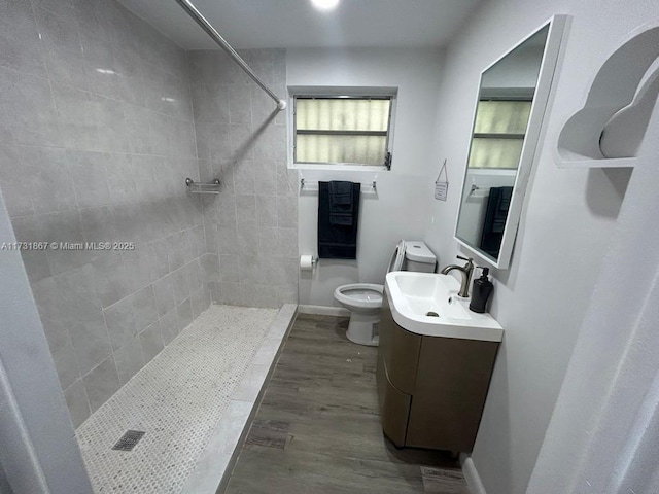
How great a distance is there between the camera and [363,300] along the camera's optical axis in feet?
7.07

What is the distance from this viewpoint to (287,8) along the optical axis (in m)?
1.50

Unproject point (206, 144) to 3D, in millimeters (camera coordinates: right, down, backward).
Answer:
(-1088, -906, -2236)

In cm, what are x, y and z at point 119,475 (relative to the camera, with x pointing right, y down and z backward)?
(-98, 108, -119)

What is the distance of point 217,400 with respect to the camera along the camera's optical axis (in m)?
1.58

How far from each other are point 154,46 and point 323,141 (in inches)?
53.2

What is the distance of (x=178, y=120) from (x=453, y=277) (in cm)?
235

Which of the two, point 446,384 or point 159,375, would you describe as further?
point 159,375

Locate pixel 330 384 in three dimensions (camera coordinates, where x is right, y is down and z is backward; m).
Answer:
(0.00, 0.96, -1.76)

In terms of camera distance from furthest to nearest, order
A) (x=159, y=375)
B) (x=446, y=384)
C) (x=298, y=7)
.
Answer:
1. (x=159, y=375)
2. (x=298, y=7)
3. (x=446, y=384)

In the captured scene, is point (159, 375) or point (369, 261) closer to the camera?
point (159, 375)

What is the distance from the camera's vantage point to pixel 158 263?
1.91 m

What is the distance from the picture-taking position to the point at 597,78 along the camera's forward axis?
602 mm

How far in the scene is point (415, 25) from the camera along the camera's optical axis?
1.62 metres

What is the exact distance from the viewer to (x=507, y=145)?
107 cm

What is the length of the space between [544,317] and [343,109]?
2.07m

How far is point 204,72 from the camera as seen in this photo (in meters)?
2.10

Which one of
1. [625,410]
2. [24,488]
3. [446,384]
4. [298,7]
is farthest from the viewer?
[298,7]

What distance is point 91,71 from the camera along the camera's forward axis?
1.36 m

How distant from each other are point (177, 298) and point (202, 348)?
466 millimetres

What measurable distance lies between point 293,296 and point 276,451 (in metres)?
1.36

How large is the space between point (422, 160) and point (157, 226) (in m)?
2.16

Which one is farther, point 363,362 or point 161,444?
point 363,362
